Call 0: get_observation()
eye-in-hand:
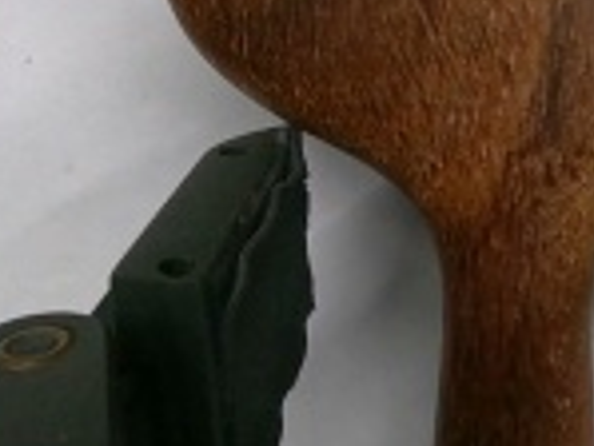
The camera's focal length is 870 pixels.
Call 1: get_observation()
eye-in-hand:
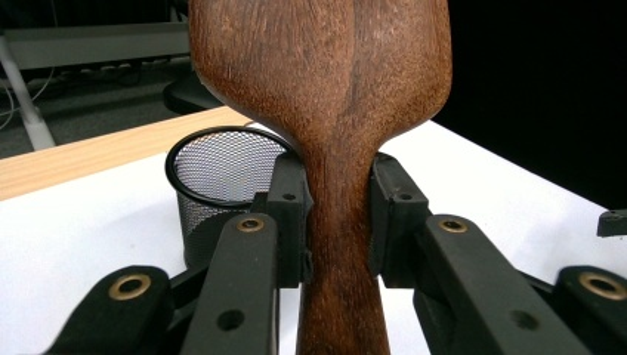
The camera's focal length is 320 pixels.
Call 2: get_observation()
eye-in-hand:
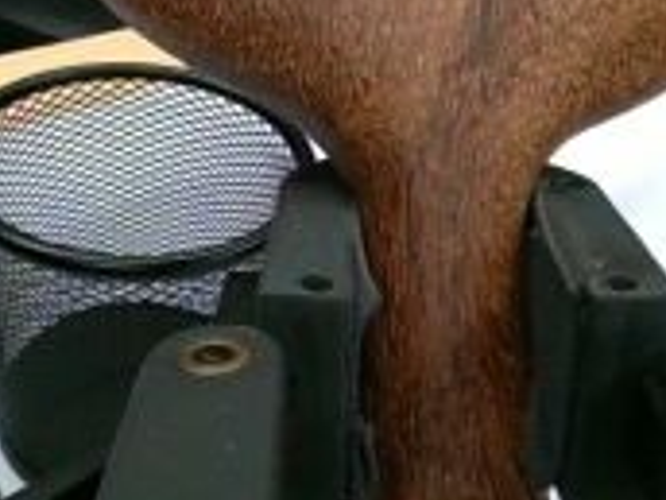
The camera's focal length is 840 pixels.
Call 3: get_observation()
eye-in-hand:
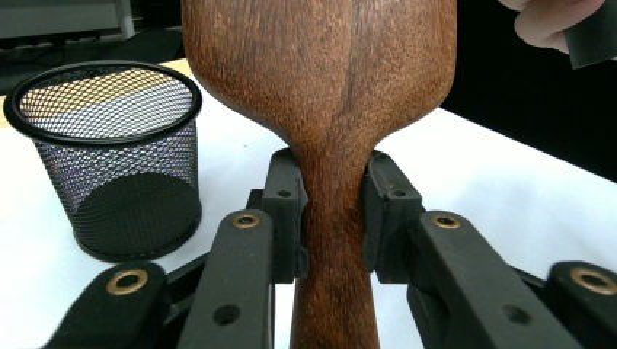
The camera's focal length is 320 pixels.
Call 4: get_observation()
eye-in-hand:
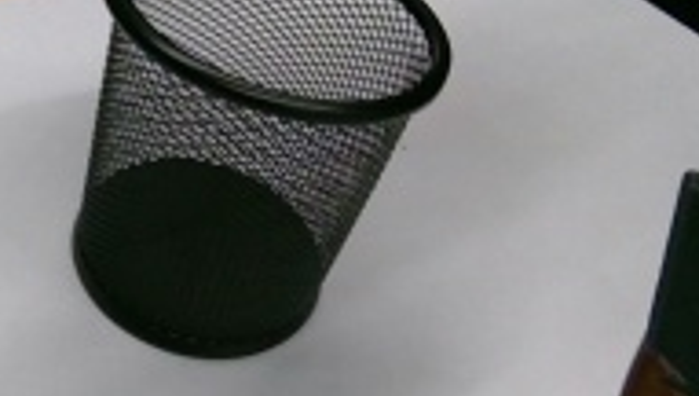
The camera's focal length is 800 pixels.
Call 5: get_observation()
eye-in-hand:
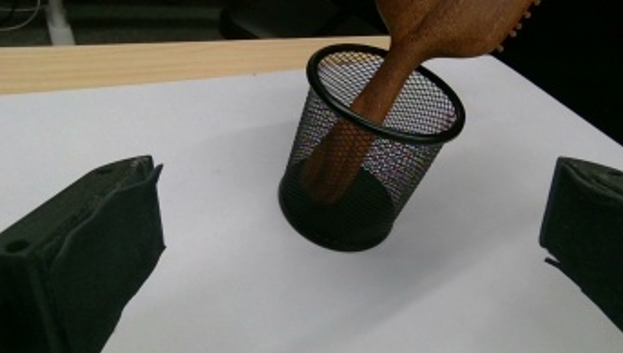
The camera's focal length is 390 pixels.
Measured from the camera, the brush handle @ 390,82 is 22.1 cm away.
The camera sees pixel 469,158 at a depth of 36.1 cm.
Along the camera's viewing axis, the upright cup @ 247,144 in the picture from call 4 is 18.0 cm out.
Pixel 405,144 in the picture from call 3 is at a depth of 37.4 cm.
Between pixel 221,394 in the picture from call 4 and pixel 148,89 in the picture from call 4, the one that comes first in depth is pixel 148,89 in the picture from call 4.
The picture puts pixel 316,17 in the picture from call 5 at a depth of 104.9 cm.
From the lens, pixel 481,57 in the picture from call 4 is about 42.9 cm away.
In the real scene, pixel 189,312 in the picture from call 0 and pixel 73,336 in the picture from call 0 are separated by 1.0 cm, point to point.
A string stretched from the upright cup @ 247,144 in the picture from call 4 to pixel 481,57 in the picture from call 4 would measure 27.2 cm.
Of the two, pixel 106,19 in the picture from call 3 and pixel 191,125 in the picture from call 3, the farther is pixel 106,19 in the picture from call 3.
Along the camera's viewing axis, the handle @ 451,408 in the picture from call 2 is 8.3 cm out.
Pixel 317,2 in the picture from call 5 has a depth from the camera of 112.9 cm.
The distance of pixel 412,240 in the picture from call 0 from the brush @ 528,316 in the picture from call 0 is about 4.2 cm.
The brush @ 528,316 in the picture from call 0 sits 8.3 cm from the camera.
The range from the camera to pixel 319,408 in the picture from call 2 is 7.8 cm.
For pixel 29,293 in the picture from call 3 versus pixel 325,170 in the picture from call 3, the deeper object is pixel 29,293 in the picture from call 3.
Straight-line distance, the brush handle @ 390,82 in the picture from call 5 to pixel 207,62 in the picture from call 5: 24.3 cm.
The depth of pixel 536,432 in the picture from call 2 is 8.1 cm.
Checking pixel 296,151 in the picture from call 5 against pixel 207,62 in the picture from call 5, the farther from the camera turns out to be pixel 207,62 in the picture from call 5.
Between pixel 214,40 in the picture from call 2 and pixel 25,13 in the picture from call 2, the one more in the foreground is pixel 214,40 in the picture from call 2.
